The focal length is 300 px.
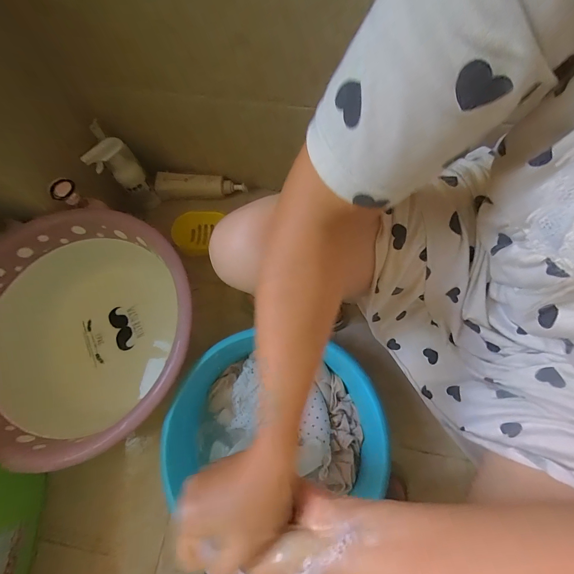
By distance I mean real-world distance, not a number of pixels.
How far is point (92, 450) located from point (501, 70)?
2.280 ft

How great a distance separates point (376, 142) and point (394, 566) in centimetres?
27.9

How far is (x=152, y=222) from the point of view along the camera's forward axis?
2.940 ft

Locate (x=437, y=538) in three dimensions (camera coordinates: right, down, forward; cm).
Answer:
(10.4, 17.3, 20.9)

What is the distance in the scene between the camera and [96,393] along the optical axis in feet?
2.460

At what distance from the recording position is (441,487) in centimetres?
62.8

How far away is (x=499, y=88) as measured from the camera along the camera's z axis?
0.467 ft

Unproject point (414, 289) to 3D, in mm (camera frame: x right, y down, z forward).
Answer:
(158, 3, 376)

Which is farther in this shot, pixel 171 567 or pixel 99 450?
pixel 171 567

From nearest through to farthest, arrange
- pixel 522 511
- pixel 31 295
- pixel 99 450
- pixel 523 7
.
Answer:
pixel 523 7, pixel 522 511, pixel 99 450, pixel 31 295

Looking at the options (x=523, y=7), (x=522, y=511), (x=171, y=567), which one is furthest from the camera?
(x=171, y=567)

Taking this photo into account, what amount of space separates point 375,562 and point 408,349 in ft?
1.053

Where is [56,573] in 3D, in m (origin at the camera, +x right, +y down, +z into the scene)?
(-0.472, 0.587, 0.621)

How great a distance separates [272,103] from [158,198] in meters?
0.434

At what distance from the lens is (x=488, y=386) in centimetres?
36.6

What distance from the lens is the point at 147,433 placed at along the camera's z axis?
0.695m

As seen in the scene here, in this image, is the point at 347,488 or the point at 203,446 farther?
the point at 203,446

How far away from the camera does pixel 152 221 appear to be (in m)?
0.895

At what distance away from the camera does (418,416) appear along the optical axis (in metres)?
0.703

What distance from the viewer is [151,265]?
78.0cm

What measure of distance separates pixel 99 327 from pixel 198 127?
570mm

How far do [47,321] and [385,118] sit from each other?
88.3 centimetres

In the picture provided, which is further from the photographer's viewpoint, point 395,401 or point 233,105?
point 395,401
